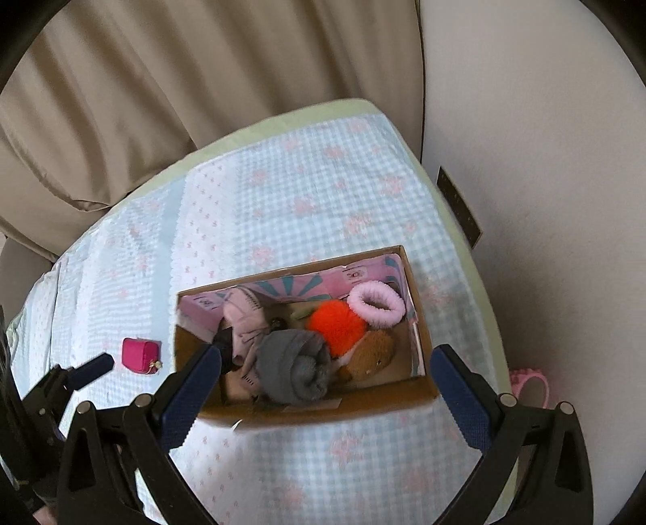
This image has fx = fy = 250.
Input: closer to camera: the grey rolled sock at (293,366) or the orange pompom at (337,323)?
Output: the grey rolled sock
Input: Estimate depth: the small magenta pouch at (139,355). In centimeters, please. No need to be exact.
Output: 36 centimeters
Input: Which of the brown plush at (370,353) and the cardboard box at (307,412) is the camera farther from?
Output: the brown plush
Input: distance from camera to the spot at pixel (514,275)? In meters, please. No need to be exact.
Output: 0.41 meters
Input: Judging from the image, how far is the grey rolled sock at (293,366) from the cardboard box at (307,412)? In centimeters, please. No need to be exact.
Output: 5 centimeters
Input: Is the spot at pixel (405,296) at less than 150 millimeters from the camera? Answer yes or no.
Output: no
